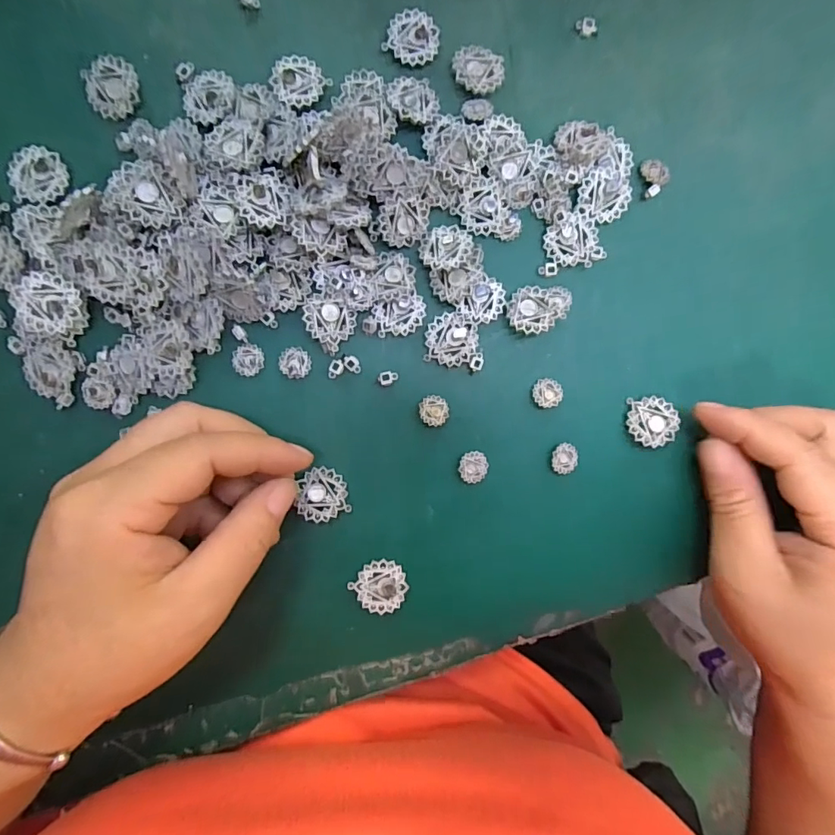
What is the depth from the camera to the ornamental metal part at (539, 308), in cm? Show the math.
Edge pixels: (506, 308), (570, 308)
True size across the line of sight: about 2.8 cm
Size in pixels = 570 - 506 = 64 px
Focal length: about 480 px
Distance from the camera = focal length * true size / size in pixels = 480 * 2.8 / 64 = 21.0 cm
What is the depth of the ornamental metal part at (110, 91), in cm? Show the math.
Edge pixels: (109, 54), (110, 120)
True size across the line of sight: about 2.8 cm
Size in pixels = sqrt((110 - 109)^2 + (120 - 54)^2) = 66 px
Distance from the camera = focal length * true size / size in pixels = 480 * 2.8 / 66 = 20.4 cm
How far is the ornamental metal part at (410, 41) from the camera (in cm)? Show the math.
Edge pixels: (411, 9), (411, 67)
True size across the line of sight: about 2.6 cm
Size in pixels = 67 - 9 = 58 px
Distance from the camera = focal length * true size / size in pixels = 480 * 2.6 / 58 = 21.5 cm
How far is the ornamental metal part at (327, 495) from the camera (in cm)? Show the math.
Edge pixels: (322, 466), (322, 523)
True size across the line of sight: about 2.6 cm
Size in pixels = 523 - 466 = 57 px
Distance from the camera = focal length * true size / size in pixels = 480 * 2.6 / 57 = 21.9 cm
